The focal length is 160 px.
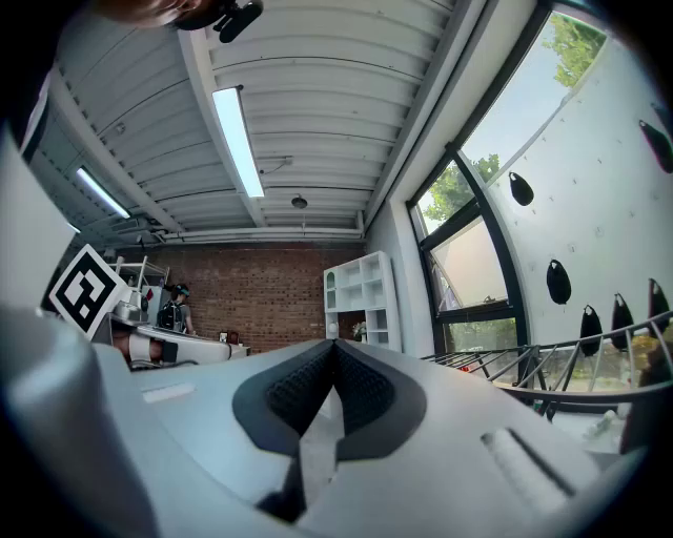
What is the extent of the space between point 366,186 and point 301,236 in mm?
1257

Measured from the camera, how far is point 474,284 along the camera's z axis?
3.820 feet

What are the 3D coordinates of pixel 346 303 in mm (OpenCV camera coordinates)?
(130, 552, 2128)

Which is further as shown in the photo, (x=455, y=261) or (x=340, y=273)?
(x=340, y=273)

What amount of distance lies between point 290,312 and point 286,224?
1563mm

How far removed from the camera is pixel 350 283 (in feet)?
7.465

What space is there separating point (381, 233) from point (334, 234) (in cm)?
73.6

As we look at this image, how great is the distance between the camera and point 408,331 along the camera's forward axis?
4.960ft

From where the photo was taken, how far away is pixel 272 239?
254.3 cm

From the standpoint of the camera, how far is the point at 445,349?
1347 millimetres

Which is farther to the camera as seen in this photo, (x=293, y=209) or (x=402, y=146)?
(x=293, y=209)

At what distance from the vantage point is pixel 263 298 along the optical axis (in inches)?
91.99

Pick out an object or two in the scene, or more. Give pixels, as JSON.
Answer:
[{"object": "rack", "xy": [558, 361]}]

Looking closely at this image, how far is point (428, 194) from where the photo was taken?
5.364ft

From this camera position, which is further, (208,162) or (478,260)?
(208,162)

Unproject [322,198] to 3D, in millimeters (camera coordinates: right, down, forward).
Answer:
(-218, -967, 2253)

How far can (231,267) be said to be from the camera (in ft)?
7.911

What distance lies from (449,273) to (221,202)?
127.07 inches
